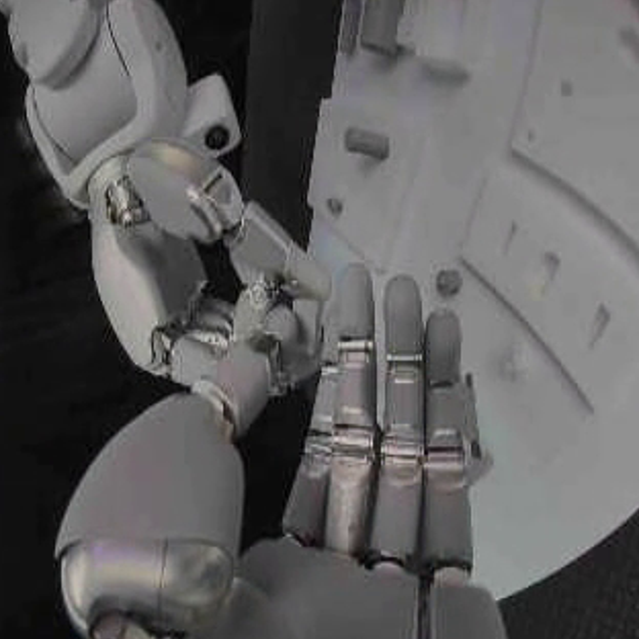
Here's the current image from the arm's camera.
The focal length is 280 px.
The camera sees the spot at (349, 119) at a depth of 26.1 cm.
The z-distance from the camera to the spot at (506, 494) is 15.6 cm.
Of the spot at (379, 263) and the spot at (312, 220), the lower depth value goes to the spot at (379, 263).
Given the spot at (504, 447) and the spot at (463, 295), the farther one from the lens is the spot at (463, 295).
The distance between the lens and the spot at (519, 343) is 15.3 cm.
